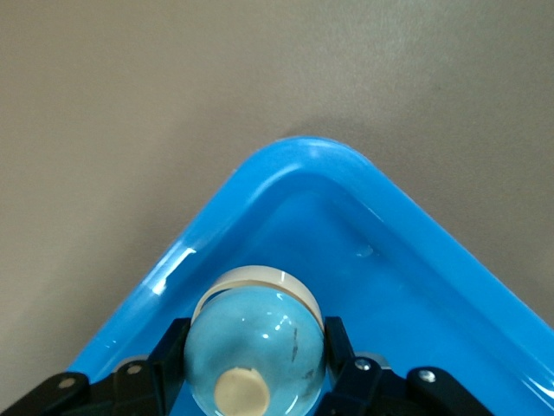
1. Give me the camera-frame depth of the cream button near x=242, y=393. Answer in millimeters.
115mm.
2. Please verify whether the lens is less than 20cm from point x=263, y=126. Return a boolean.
True
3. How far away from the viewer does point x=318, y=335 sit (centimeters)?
13.2cm.
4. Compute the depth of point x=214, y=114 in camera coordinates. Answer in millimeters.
167mm.
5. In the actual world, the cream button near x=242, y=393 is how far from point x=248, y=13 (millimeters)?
163mm.
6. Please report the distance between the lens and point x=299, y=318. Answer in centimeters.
12.9cm.
